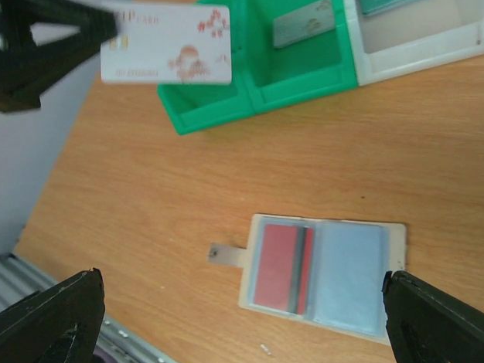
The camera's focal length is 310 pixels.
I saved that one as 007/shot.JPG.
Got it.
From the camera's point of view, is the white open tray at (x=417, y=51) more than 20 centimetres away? Yes
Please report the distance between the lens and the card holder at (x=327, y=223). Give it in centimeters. Around 31.1 centimetres
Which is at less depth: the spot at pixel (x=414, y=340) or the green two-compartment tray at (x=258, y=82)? The spot at pixel (x=414, y=340)
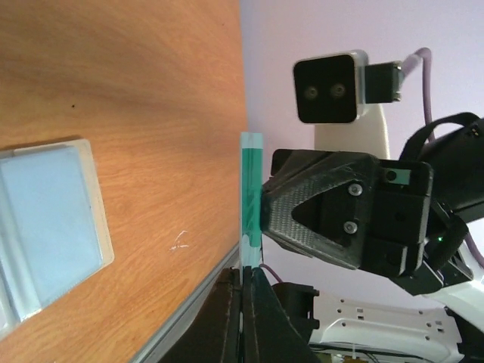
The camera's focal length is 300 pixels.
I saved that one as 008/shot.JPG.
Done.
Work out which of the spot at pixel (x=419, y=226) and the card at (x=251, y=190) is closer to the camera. The card at (x=251, y=190)
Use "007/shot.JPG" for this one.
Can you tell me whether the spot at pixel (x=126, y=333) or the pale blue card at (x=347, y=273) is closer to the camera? The pale blue card at (x=347, y=273)
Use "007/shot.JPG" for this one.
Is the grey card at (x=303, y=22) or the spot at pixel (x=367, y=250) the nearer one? The spot at pixel (x=367, y=250)
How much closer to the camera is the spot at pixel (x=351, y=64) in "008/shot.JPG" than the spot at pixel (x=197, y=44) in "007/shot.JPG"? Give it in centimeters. 3.4 centimetres
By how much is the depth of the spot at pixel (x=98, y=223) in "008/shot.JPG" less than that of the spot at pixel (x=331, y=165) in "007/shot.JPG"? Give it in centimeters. 10.1 centimetres
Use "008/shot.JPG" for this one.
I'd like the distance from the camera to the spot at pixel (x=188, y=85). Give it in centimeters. Around 41.7 centimetres
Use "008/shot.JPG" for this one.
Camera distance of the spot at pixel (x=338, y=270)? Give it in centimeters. Around 74.9 centimetres
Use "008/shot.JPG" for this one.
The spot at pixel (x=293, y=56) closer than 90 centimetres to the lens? Yes
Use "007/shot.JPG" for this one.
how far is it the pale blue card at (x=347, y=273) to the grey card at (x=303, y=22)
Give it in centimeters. Around 33.0 centimetres
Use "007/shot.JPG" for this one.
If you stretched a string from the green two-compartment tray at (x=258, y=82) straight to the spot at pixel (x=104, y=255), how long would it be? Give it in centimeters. Around 33.8 centimetres
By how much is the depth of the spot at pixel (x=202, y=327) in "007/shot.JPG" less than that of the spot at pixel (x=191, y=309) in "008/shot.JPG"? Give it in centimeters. 5.7 centimetres
